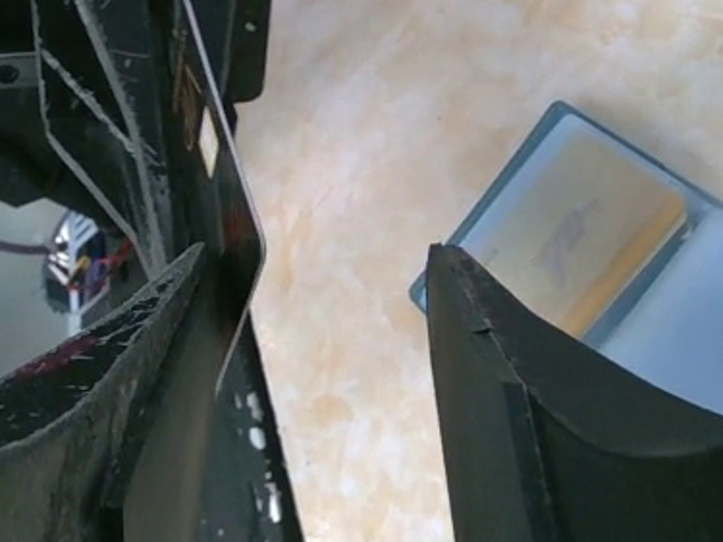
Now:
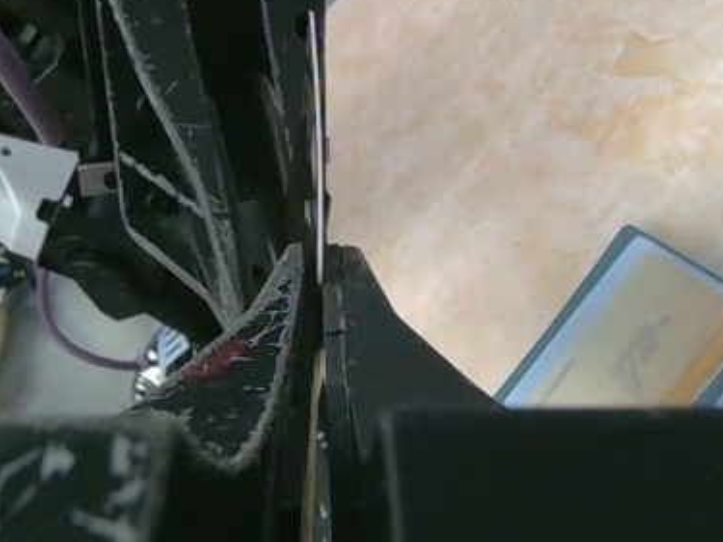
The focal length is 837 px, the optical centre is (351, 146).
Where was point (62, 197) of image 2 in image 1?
out of view
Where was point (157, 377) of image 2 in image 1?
[66, 260]
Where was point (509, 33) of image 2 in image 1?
out of view
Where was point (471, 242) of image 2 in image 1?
[392, 117]
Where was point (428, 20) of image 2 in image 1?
out of view
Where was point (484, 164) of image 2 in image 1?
[407, 32]
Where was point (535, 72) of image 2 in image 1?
out of view
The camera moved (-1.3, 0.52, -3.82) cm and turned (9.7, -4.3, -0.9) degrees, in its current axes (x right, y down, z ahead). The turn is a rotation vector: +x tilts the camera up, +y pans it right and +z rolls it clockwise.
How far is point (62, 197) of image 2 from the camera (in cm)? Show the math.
In image 1: out of view, so can't triangulate
Depth ≈ 45.3 cm
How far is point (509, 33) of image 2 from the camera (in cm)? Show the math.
In image 1: out of view, so can't triangulate
Depth ≈ 53.1 cm
